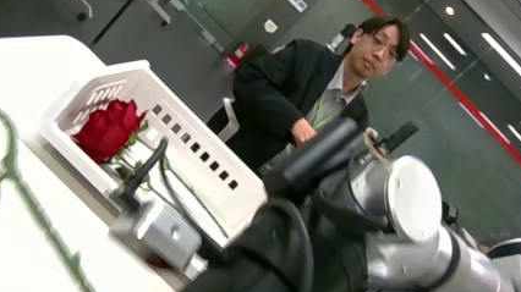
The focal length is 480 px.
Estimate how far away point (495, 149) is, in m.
4.812
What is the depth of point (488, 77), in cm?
476.9
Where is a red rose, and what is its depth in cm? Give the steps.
Pixel: (107, 131)
Edge pixels: (93, 110), (128, 145)
Apparent size = sqrt((128 - 93)^2 + (145 - 110)^2) = 49 px
Real size: about 8.1 cm
Distance from the camera = focal length * real size / apparent size = 480 * 8.1 / 49 = 79.3 cm
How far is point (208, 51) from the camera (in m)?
5.661
